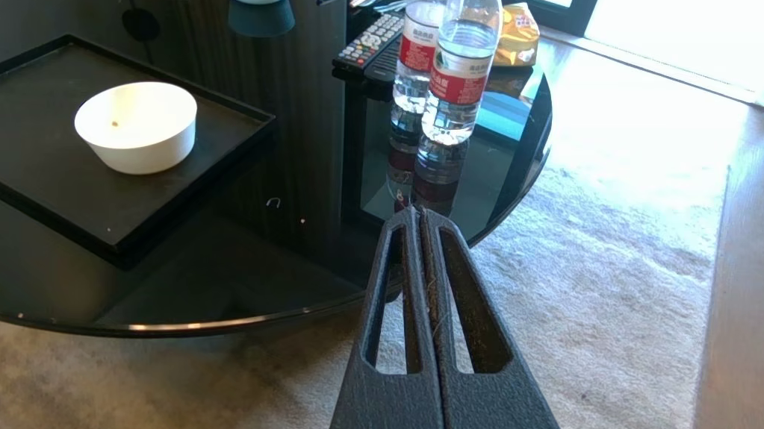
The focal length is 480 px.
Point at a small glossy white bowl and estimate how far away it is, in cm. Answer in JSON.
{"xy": [135, 122], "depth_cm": 54.5}
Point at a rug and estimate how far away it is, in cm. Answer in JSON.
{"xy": [42, 409], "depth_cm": 77.3}
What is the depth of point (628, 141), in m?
1.367
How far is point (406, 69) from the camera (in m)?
0.592
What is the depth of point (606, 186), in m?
1.235
